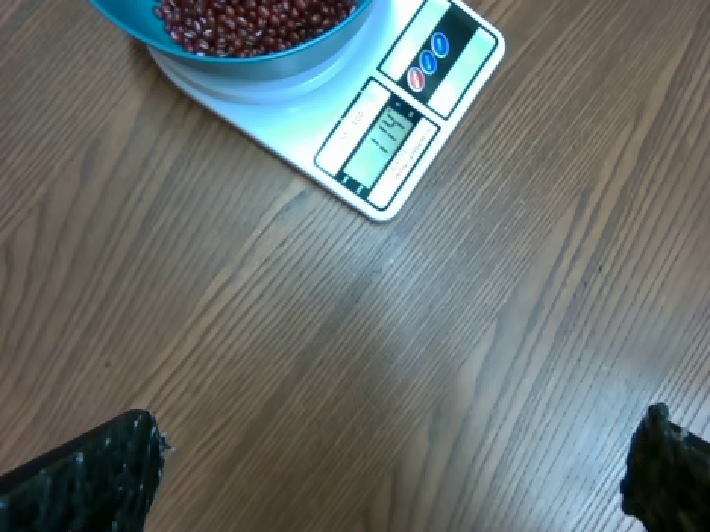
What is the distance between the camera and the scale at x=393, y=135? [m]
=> Depth: 0.314 m.
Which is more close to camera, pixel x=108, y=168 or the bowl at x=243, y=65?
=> Going with the bowl at x=243, y=65.
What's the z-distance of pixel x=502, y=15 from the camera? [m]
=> The camera is 0.337 m from pixel x=502, y=15.
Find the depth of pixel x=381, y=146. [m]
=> Somewhere near 0.313 m.
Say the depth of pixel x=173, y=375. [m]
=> Looks like 0.323 m.
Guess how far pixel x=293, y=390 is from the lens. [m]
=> 0.322 m, roughly.
